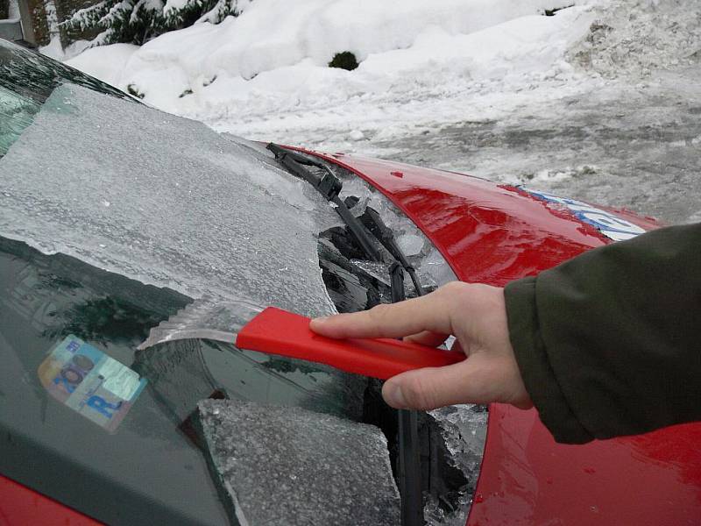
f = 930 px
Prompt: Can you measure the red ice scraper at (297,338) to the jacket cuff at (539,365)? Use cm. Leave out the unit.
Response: 17.9

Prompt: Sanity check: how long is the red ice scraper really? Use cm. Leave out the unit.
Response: 23.6

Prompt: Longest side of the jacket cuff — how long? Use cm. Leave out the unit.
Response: 12.1

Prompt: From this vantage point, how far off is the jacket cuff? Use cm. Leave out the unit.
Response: 66.3

